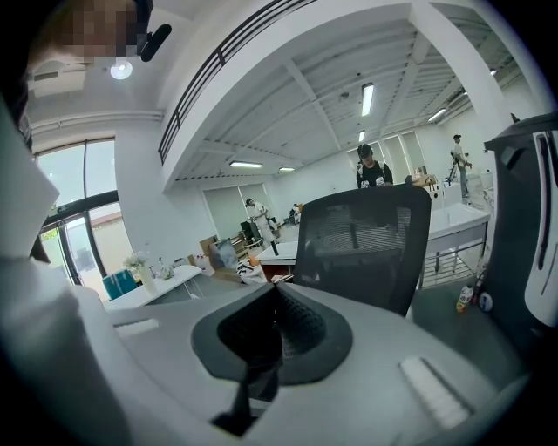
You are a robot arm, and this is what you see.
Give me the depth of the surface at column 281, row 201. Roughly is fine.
approx. 6.3 meters
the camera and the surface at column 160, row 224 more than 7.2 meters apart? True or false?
false
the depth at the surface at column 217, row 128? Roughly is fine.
approx. 1.9 meters
